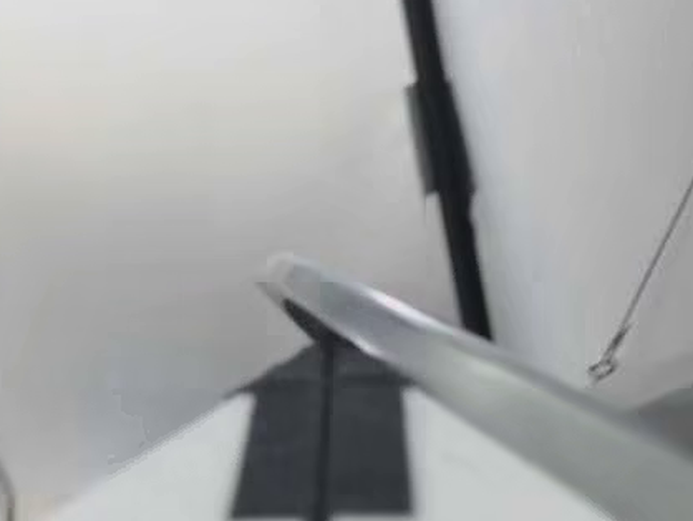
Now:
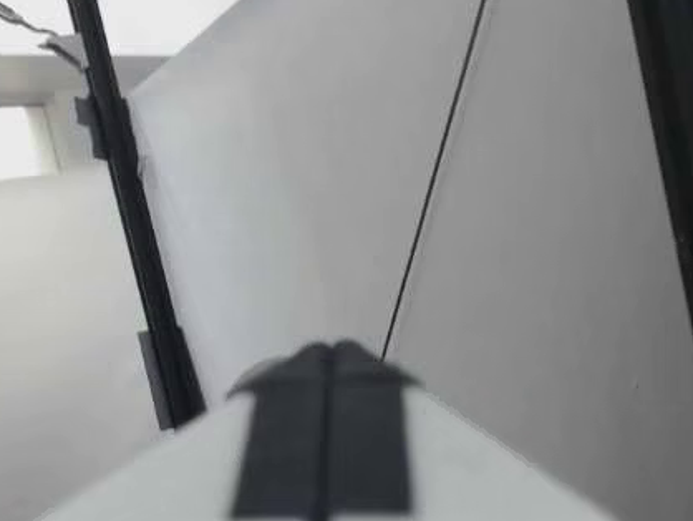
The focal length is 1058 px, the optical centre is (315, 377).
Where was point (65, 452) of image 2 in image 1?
[320, 218]
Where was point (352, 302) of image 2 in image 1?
[690, 33]
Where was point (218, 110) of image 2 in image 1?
out of view
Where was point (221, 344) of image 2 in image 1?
[504, 95]
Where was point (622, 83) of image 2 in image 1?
out of view
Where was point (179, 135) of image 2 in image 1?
out of view
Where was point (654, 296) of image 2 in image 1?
out of view
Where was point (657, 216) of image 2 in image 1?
out of view
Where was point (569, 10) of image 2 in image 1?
out of view
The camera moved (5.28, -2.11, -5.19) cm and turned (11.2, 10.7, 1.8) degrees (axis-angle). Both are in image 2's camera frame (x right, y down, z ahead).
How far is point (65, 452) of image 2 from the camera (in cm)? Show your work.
Match in image 1: (320, 218)
Lens distortion: small
With the camera's turn undone = (320, 218) rotated by (-11.2, -10.7, -1.8) degrees = (119, 429)
Disparity in x = 119 - 65 = 54 px
Pixels from centre = 119 - 315 = -196 px
Depth = (focal length * move right - pixels from centre * move ahead) / disparity = (1058 * 5.28 - (-196) * (-5.19)) / 54 = (5586.24 - 1017.24) / 54 = 4569 / 54 = 84.6 cm
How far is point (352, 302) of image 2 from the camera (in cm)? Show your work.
Match in image 1: (690, 33)
Lens distortion: small
With the camera's turn undone = (690, 33) rotated by (-11.2, -10.7, -1.8) degrees = (461, 254)
Disparity in x = 461 - 352 = 109 px
Pixels from centre = 461 - 315 = 146 px
Depth = (focal length * move right - pixels from centre * move ahead) / disparity = (1058 * 5.28 - 146 * (-5.19)) / 109 = (5586.24 - (-757.74)) / 109 = 6343.98 / 109 = 58.2 cm
